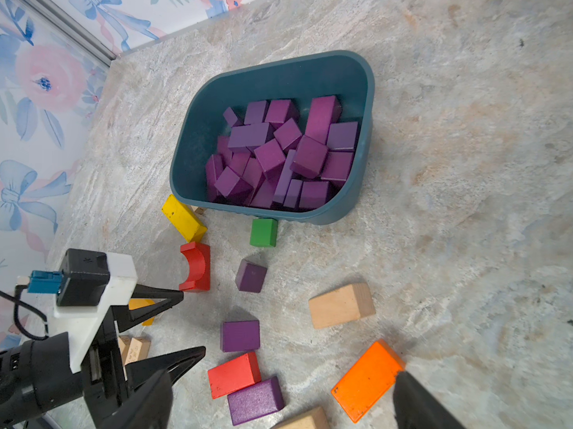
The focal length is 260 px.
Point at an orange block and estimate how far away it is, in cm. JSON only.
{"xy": [369, 377], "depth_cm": 22.9}
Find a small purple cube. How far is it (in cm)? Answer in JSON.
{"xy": [254, 402], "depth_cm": 28.5}
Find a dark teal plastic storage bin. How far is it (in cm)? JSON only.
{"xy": [335, 72], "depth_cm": 27.2}
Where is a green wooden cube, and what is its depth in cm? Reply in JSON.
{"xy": [264, 226], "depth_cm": 33.0}
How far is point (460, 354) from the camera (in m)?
0.227
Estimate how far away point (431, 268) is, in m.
0.249
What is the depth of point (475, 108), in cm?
26.1
